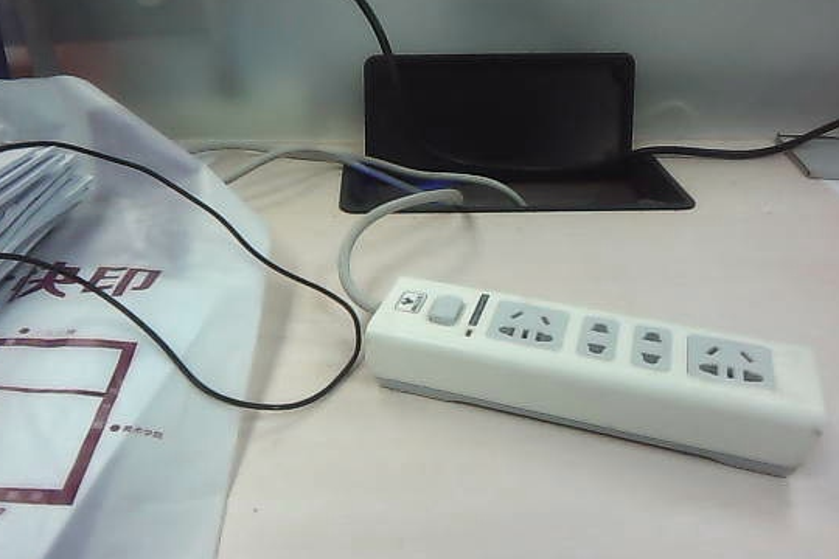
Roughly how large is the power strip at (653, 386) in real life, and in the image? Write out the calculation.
Actual size ~ 19.0 cm
Endpoints: (367, 335), (823, 417)
Size in pixels = sqrt((823 - 367)**2 + (417 - 335)**2) = 463 px
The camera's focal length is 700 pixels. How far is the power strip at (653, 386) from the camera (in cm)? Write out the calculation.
Depth = focal length * actual size / size in pixels = 700 * 19.0 / 463 = 28.7 cm
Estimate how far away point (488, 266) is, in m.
0.451
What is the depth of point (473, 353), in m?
0.315
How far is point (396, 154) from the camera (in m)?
0.594
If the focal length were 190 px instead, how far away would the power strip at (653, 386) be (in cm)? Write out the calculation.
Depth = focal length * actual size / size in pixels = 190 * 19.0 / 463 = 7.8 cm
